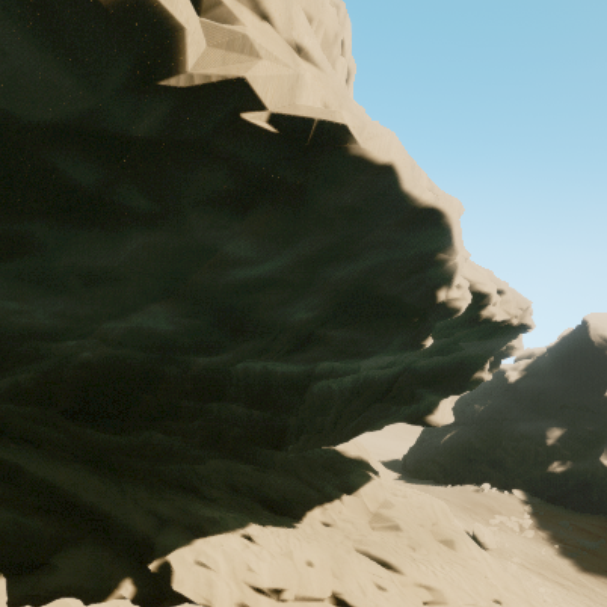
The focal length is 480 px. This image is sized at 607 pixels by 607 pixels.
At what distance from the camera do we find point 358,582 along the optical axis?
40.8 feet

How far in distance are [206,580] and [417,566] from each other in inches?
276

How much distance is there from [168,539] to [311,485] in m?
8.42

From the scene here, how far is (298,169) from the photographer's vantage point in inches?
203

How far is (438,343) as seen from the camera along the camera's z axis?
16.6 meters

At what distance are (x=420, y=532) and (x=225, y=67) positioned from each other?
16426 mm

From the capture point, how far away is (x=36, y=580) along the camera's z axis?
381 inches

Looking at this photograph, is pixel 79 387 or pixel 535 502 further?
pixel 535 502

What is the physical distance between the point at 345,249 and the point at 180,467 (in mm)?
12350

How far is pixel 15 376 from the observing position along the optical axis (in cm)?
1095

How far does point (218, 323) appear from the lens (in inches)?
336

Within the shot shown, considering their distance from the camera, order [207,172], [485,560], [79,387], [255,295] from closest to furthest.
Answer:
1. [207,172]
2. [255,295]
3. [79,387]
4. [485,560]

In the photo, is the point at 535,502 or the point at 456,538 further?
the point at 535,502

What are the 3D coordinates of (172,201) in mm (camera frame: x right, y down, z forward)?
(-1498, -1172, 5339)

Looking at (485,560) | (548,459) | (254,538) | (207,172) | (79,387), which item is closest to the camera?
(207,172)

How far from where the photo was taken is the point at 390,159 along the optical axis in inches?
232

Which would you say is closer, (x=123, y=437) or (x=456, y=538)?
(x=123, y=437)

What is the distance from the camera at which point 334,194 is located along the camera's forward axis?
6046 millimetres

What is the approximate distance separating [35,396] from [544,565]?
35.2m

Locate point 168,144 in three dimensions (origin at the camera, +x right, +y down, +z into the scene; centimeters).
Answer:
(-138, -162, 472)

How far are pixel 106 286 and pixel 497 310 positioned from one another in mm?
11360

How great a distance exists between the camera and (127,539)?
38.0ft

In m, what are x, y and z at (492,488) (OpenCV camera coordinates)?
(16.71, 16.34, 45.71)
